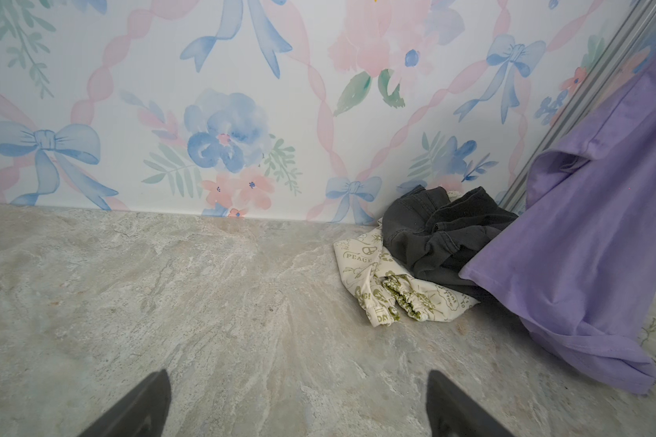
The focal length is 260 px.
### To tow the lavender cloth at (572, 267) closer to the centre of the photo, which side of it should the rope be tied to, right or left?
left

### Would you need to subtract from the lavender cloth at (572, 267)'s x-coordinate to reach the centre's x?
yes

